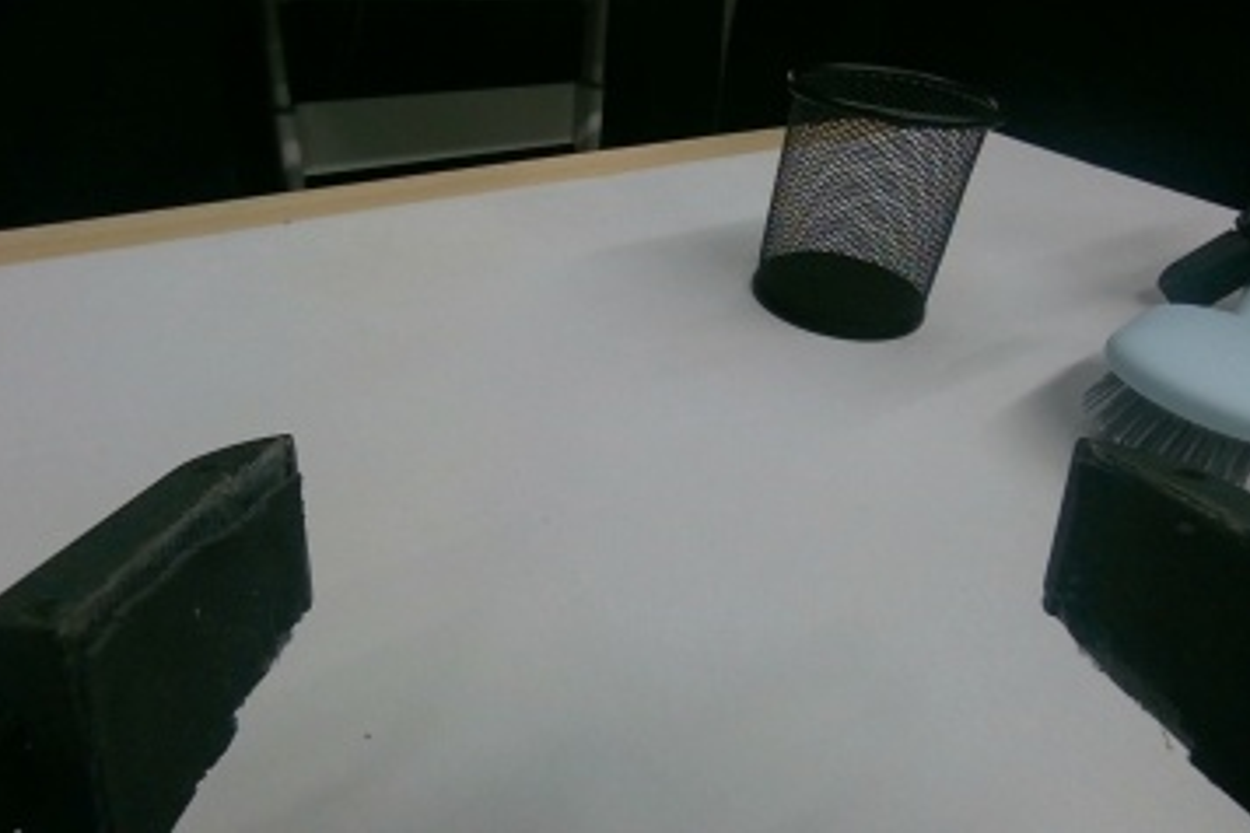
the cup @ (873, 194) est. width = 8 centimetres
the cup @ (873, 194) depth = 31 centimetres
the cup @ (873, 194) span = 12 centimetres
